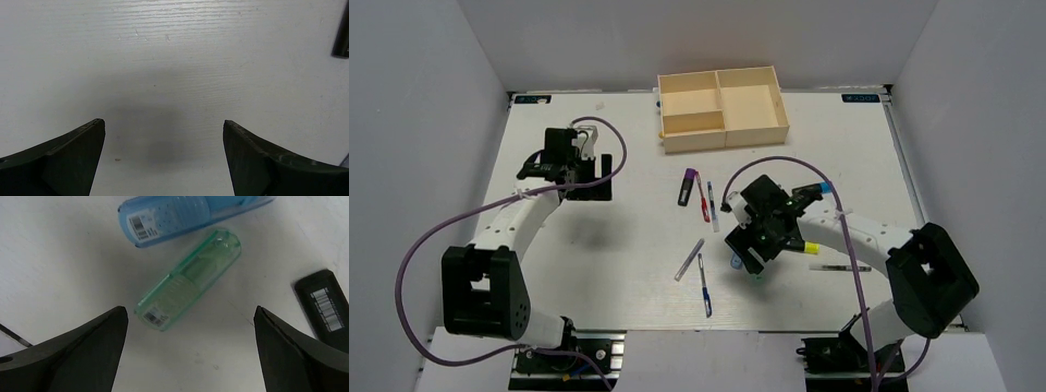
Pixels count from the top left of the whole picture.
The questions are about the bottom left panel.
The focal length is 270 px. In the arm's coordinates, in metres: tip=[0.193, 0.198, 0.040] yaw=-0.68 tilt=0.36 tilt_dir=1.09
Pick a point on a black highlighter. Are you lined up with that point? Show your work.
Black highlighter: at (328, 314)
Spot straight below the gripper: (193, 294)
Gap right in the image ≈ 0.083 m
Gap up in the image ≈ -0.009 m
Image right, in the arm's axes = (cos(yaw), sin(yaw)) = (cos(-0.68), sin(-0.68)) = (0.778, -0.629)
Image up, in the arm's axes = (-sin(yaw), cos(yaw)) = (0.629, 0.778)
Move = gap right × image right + gap up × image up = 0.083 × (0.778, -0.629) + (-0.009) × (0.629, 0.778) = (0.059, -0.059) m
New position = tip + move = (0.193, 0.198) + (0.059, -0.059) = (0.252, 0.139) m
Length of the move = √(0.059² + (-0.059)²) = 0.083 m
Lined up (within 0.02 m)? 0.083 ≥ 0.02, so no
